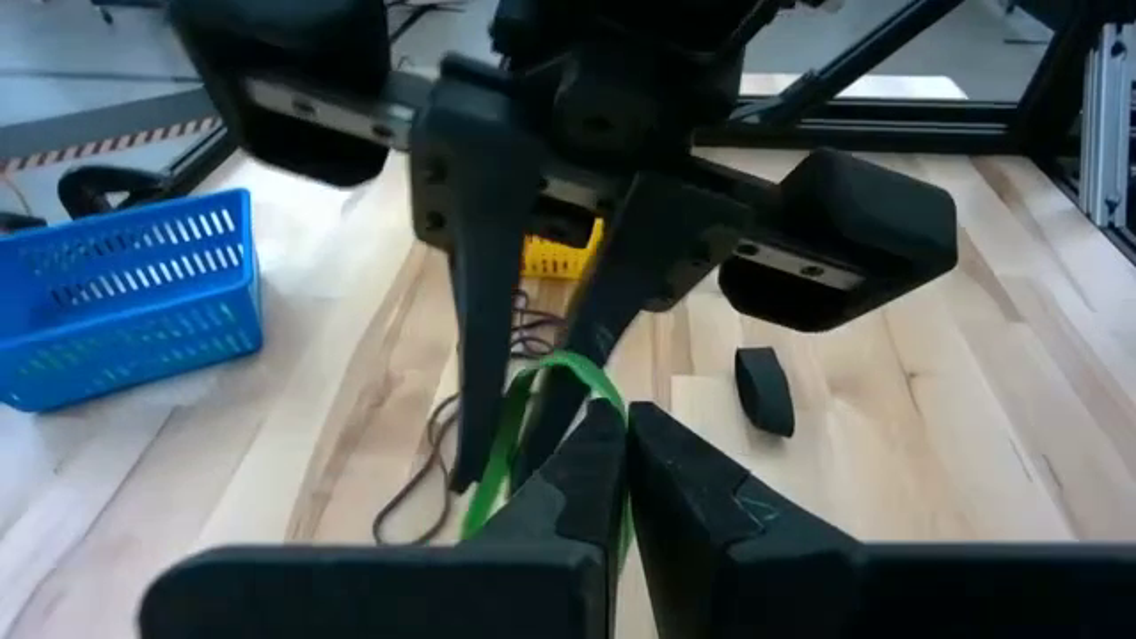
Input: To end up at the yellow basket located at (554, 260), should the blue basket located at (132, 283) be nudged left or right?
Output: right
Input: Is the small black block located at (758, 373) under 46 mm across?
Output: Yes.
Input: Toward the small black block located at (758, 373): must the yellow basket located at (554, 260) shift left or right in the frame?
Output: right
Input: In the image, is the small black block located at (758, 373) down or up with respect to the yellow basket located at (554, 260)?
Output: down
